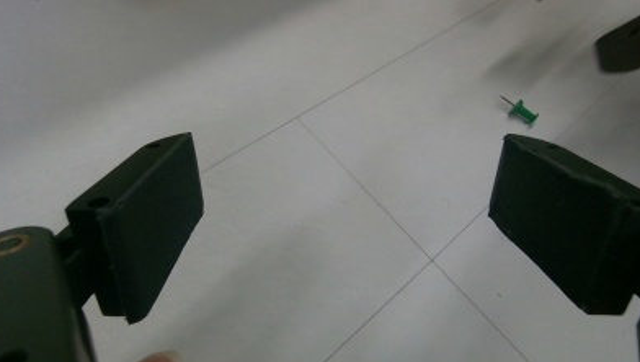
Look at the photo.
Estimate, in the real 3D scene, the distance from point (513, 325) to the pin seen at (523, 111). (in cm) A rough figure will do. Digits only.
11

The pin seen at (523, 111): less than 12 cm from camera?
Nope

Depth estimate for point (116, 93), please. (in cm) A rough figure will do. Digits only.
17

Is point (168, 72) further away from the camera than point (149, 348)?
Yep

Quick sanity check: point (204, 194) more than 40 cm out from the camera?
Nope

